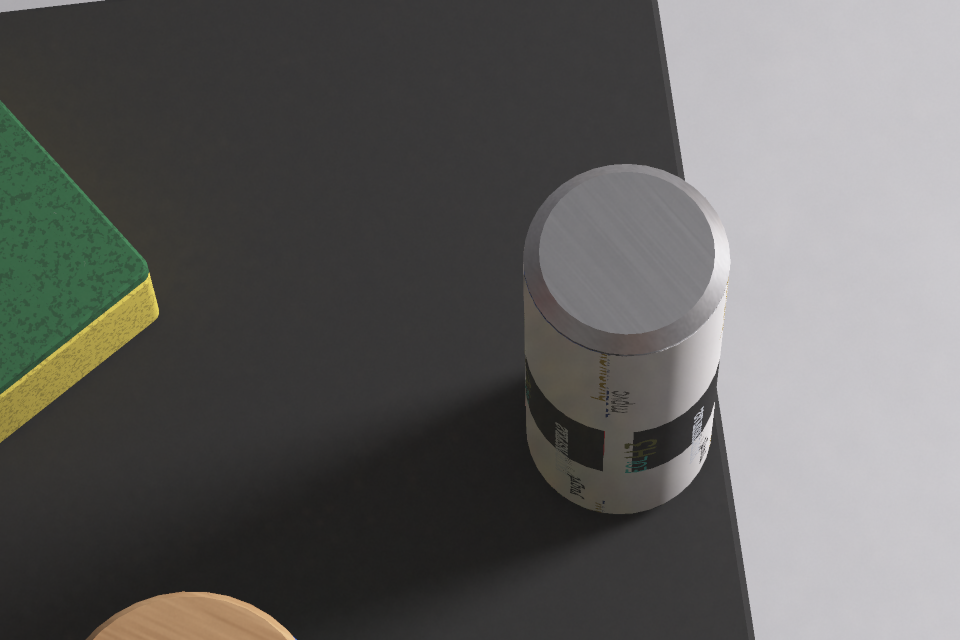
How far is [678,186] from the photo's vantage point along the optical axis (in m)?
0.986

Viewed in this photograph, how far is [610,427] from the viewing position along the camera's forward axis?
1.023 meters

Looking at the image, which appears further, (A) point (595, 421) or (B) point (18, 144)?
(B) point (18, 144)

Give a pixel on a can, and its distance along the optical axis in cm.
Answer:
[623, 336], 97.1 cm

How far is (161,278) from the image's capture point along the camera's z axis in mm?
1123

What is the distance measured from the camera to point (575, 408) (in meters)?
1.019

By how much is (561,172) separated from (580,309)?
16.6 cm

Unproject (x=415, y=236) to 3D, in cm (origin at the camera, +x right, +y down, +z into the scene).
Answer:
(-1.9, -2.5, 112.7)

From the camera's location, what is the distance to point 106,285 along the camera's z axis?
1082 millimetres

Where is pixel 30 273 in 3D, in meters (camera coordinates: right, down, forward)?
(-0.127, -0.013, 1.084)

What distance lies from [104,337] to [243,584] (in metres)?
0.082

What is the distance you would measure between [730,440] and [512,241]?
0.809m

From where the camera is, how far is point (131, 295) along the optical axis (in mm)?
1090

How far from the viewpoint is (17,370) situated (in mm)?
1074

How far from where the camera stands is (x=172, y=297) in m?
1.121

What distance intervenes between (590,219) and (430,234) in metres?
0.151

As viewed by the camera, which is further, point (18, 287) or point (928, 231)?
point (928, 231)
